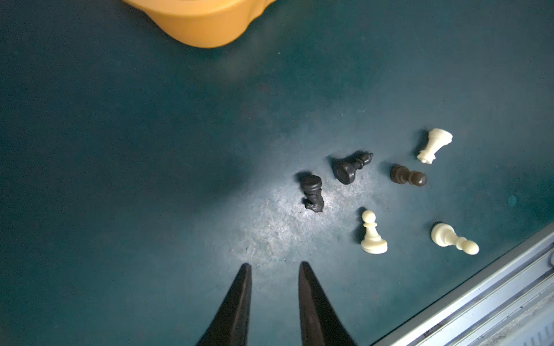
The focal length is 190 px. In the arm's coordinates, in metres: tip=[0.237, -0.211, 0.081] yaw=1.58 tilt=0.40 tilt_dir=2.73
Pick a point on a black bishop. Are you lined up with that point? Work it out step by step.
Black bishop: pixel (350, 167)
Where the gripper would land: (260, 223)
Error right in the image ~ 0.070 m
Error up in the image ~ 0.044 m
Image right, in the arm's axes = (cos(yaw), sin(yaw)) = (cos(1.58), sin(1.58)) = (-0.009, 1.000)
Image up, in the arm's axes = (-sin(yaw), cos(yaw)) = (-1.000, -0.009)
Move = error right * image right + error up * image up = 0.070 * (-0.009, 1.000) + 0.044 * (-1.000, -0.009) = (-0.045, 0.070) m
Target = tip + move = (0.237, -0.211) + (-0.045, 0.070) = (0.192, -0.141) m
Length of the move = sqrt((-0.045)**2 + 0.070**2) = 0.083 m
Lined up (within 0.02 m)? 0.083 >= 0.02, so no
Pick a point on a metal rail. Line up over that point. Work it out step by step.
Metal rail: pixel (479, 299)
Where the gripper would land: (260, 223)
Error right in the image ~ 0.236 m
Error up in the image ~ -0.096 m
Image right, in the arm's axes = (cos(yaw), sin(yaw)) = (cos(1.58), sin(1.58)) = (-0.009, 1.000)
Image up, in the arm's axes = (-sin(yaw), cos(yaw)) = (-1.000, -0.009)
Move = error right * image right + error up * image up = 0.236 * (-0.009, 1.000) + (-0.096) * (-1.000, -0.009) = (0.094, 0.237) m
Target = tip + move = (0.237, -0.211) + (0.094, 0.237) = (0.331, 0.026) m
Length of the move = sqrt(0.094**2 + 0.237**2) = 0.255 m
Already lined up (within 0.02 m)? 0.255 >= 0.02, so no
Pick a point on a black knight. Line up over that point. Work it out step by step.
Black knight: pixel (312, 193)
Where the gripper would land: (260, 223)
Error right in the image ~ 0.041 m
Error up in the image ~ 0.026 m
Image right, in the arm's axes = (cos(yaw), sin(yaw)) = (cos(1.58), sin(1.58)) = (-0.009, 1.000)
Image up, in the arm's axes = (-sin(yaw), cos(yaw)) = (-1.000, -0.009)
Move = error right * image right + error up * image up = 0.041 * (-0.009, 1.000) + 0.026 * (-1.000, -0.009) = (-0.026, 0.041) m
Target = tip + move = (0.237, -0.211) + (-0.026, 0.041) = (0.211, -0.170) m
Length of the move = sqrt((-0.026)**2 + 0.041**2) = 0.049 m
Already lined up (within 0.02 m)? 0.049 >= 0.02, so no
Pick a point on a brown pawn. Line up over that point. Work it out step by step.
Brown pawn: pixel (407, 176)
Where the gripper would land: (260, 223)
Error right in the image ~ 0.125 m
Error up in the image ~ 0.035 m
Image right, in the arm's axes = (cos(yaw), sin(yaw)) = (cos(1.58), sin(1.58)) = (-0.009, 1.000)
Image up, in the arm's axes = (-sin(yaw), cos(yaw)) = (-1.000, -0.009)
Move = error right * image right + error up * image up = 0.125 * (-0.009, 1.000) + 0.035 * (-1.000, -0.009) = (-0.036, 0.125) m
Target = tip + move = (0.237, -0.211) + (-0.036, 0.125) = (0.201, -0.086) m
Length of the move = sqrt((-0.036)**2 + 0.125**2) = 0.130 m
Already lined up (within 0.02 m)? 0.130 >= 0.02, so no
